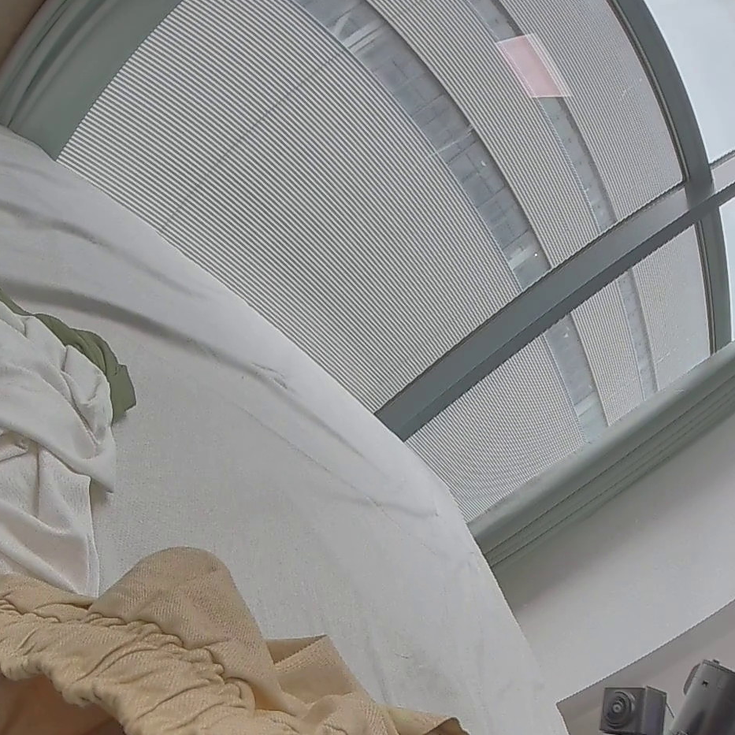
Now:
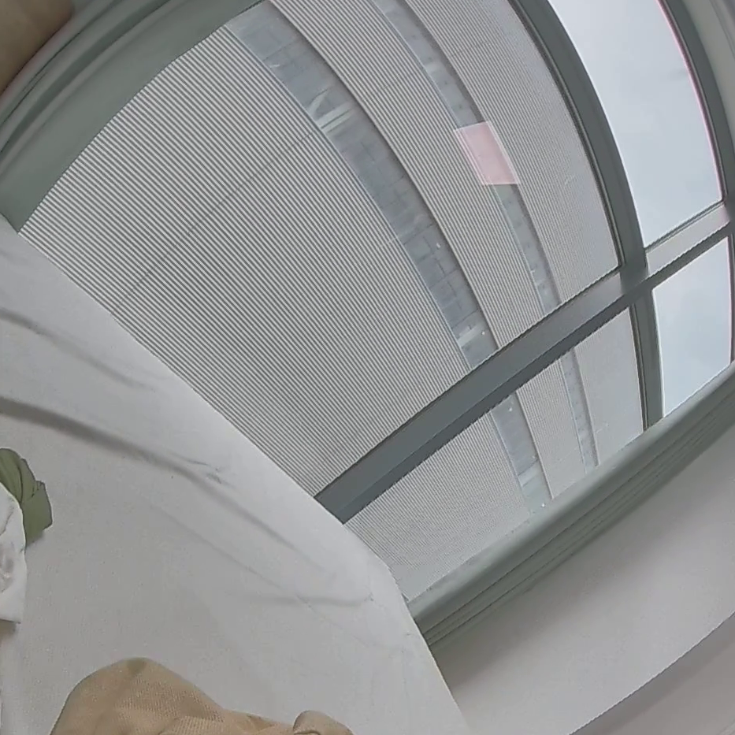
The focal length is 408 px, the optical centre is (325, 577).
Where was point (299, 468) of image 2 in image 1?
[355, 386]
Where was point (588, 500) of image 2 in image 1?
[655, 424]
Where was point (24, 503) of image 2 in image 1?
[110, 378]
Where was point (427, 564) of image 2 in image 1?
[487, 485]
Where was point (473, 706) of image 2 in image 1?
[531, 631]
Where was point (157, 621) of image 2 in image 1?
[244, 506]
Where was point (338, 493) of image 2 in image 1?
[391, 415]
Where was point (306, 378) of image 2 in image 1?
[362, 290]
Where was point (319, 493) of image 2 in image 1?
[376, 412]
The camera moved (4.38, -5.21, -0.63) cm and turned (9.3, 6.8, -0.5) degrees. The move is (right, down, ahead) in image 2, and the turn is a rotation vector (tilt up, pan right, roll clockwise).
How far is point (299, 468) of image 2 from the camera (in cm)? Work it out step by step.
In image 1: (355, 386)
Lens distortion: too large to triangulate
Depth by eye: about 146.6 cm
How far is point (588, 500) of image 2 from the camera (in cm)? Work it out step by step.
In image 1: (655, 424)
Lens distortion: too large to triangulate
Depth by eye: about 171.0 cm
